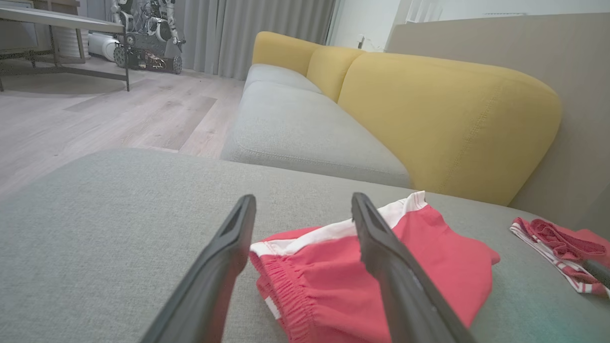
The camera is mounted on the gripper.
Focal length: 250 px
Need the camera-distance difference: the point at (139, 190) minus the point at (151, 252). I need it in metres. Number only.
Answer: 0.084
Length of the straight line joining the point at (165, 198) and the point at (553, 93)? I need it in metres. Number only.
Answer: 0.938
How much more distant from the viewpoint is the point at (165, 198) than the point at (274, 248)? I need it in metres. Number only.
Answer: 0.105
I want to know how far the point at (326, 241) is from the camera. I need it in metres. Number only.
Answer: 0.228
How much distance separates the camera from the point at (553, 93)? I need it in metres. Number only.
Answer: 0.638
